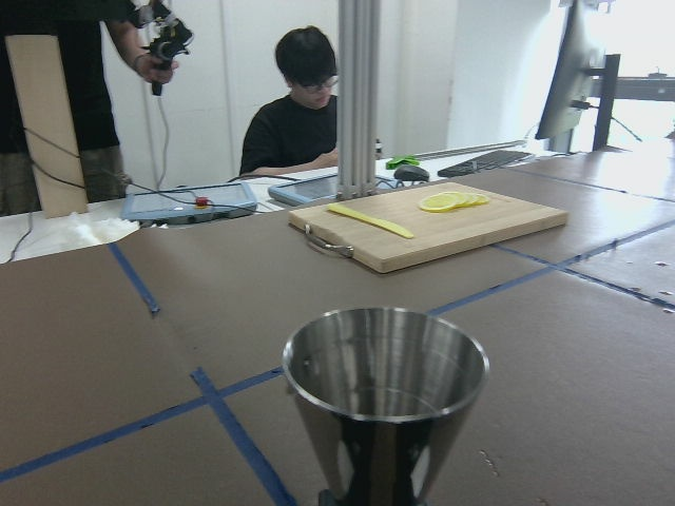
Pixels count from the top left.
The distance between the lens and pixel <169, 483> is 27.9 cm.
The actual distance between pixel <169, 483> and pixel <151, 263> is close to 36.2 cm.
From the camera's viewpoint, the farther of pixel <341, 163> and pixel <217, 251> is pixel <341, 163>.
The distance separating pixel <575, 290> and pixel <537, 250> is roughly 11.4 cm.
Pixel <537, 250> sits 60.7 cm from the camera.
